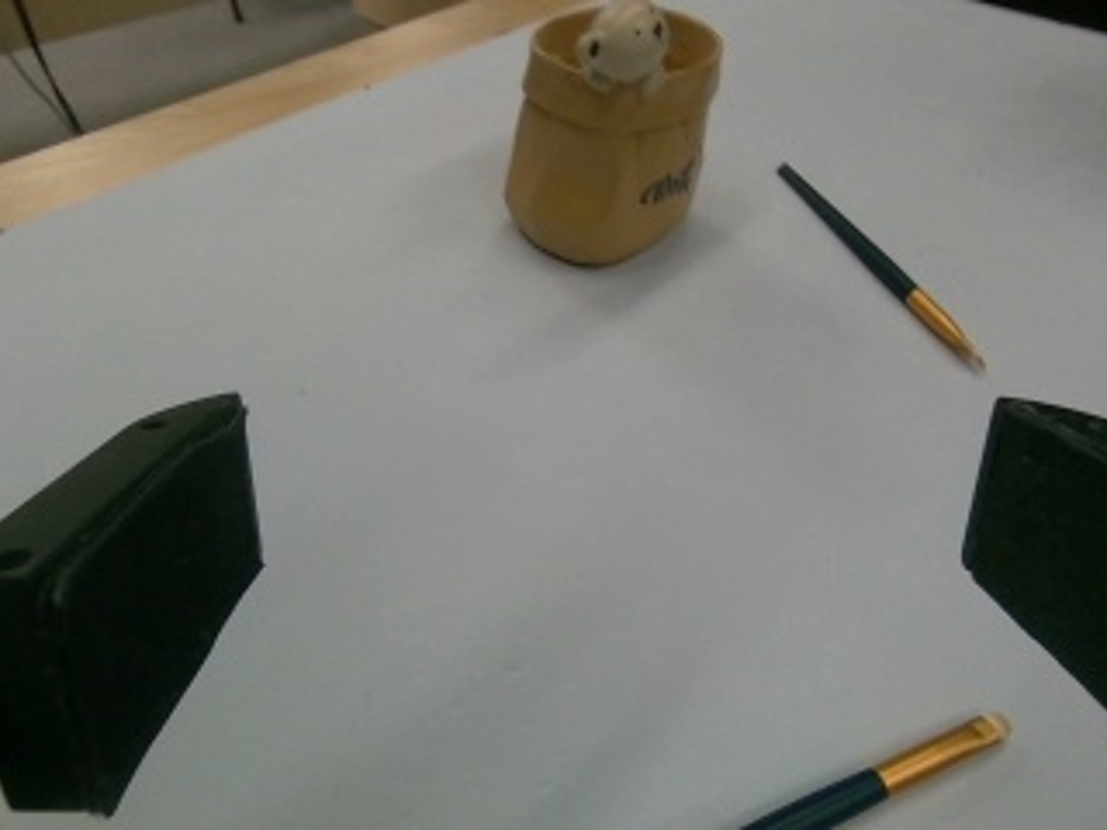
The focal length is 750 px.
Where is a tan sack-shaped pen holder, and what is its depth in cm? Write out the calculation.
Pixel: (607, 146)
Opposite edges: (520, 116), (700, 152)
Size in the image = √((700 - 520)² + (152 - 116)²) = 184 px
Actual size ≈ 7.2 cm
Distance = focal length · actual size / size in the image = 750 · 7.2 / 184 = 29.3 cm
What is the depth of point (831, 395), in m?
0.268
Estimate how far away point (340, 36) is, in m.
2.115
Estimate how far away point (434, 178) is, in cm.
36.1
